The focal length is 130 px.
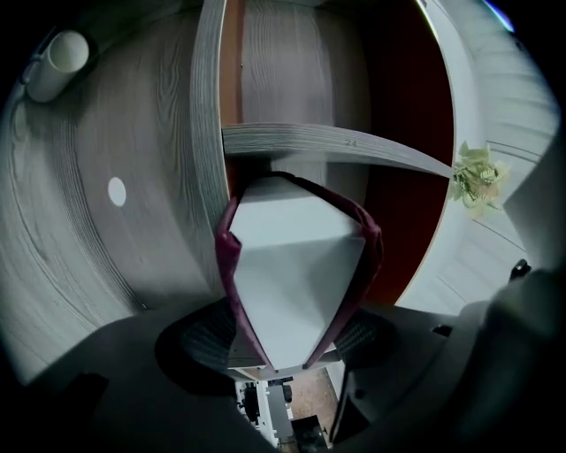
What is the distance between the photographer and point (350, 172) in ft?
0.623

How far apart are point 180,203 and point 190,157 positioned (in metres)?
0.067

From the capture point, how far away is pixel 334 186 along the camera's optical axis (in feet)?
0.642

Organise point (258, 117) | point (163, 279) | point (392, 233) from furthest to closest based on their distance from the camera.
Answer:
point (163, 279), point (392, 233), point (258, 117)

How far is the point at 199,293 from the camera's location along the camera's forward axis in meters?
0.233

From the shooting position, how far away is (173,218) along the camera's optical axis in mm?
170

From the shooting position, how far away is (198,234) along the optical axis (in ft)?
0.616

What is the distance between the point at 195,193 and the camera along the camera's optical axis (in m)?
0.164

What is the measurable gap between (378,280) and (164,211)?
0.369 meters

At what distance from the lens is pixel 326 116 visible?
0.495 feet

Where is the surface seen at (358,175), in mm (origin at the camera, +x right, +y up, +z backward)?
(122, 82, -194)

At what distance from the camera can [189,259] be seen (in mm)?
201

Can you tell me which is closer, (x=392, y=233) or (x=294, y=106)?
(x=294, y=106)

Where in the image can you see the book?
(297, 266)

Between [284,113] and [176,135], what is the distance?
0.146 m

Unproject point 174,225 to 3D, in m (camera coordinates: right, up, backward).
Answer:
(-0.169, 0.001, -0.175)

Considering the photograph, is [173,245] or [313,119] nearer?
[313,119]

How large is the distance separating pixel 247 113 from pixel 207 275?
265mm
